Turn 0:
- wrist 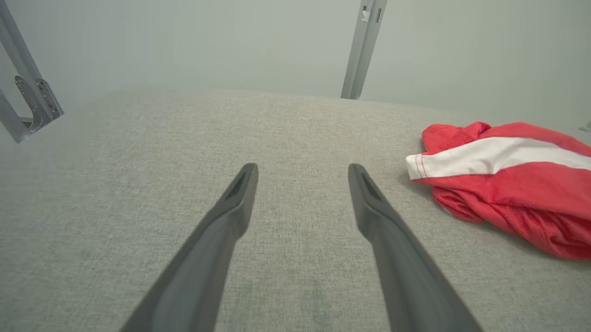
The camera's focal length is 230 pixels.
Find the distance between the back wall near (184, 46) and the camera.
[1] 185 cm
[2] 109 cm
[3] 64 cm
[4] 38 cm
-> [3]
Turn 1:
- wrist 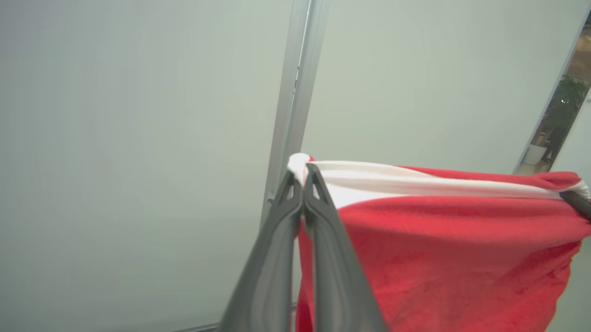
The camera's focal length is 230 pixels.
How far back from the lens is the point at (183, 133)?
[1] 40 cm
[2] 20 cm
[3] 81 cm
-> [1]
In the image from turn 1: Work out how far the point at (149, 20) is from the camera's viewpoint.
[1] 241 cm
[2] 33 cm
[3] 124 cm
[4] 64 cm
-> [2]
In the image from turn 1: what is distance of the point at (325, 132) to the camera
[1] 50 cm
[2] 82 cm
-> [1]
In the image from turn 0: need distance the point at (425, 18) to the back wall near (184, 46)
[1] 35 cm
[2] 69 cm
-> [2]
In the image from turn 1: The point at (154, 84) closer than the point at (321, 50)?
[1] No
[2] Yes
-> [2]
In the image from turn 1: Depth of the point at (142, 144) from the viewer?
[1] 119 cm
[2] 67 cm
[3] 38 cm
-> [3]
